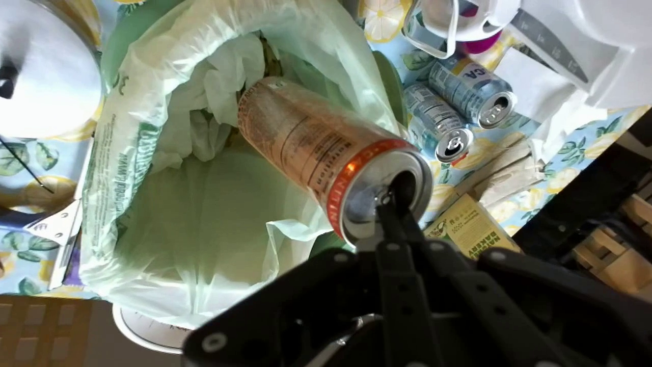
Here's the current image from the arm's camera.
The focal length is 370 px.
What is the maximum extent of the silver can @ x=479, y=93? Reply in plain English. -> I'd put the silver can @ x=479, y=93 at 121mm.
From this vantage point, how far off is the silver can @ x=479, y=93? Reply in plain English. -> About 458mm from the camera.
